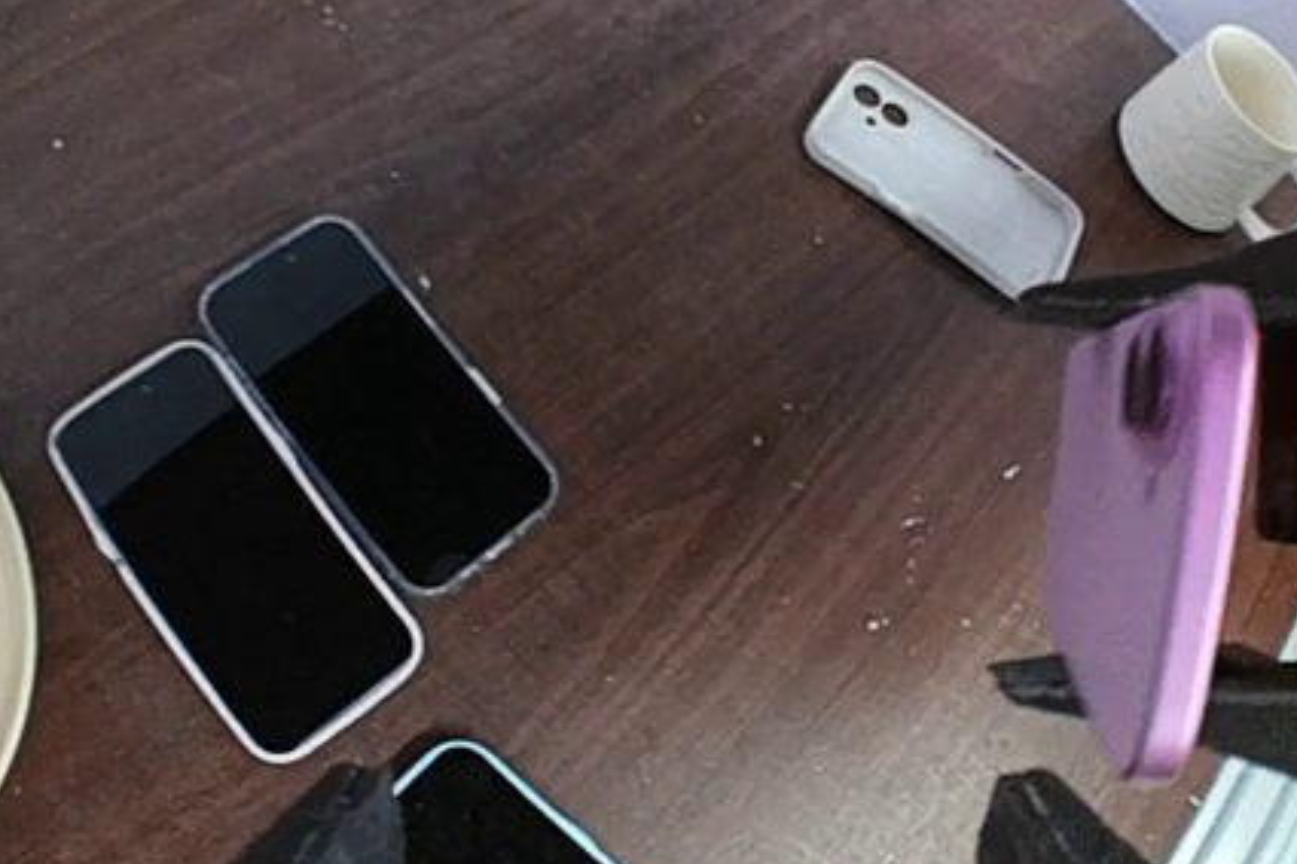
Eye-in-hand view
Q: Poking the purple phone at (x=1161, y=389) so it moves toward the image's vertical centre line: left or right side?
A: right
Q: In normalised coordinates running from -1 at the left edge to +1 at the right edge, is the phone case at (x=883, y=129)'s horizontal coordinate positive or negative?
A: positive
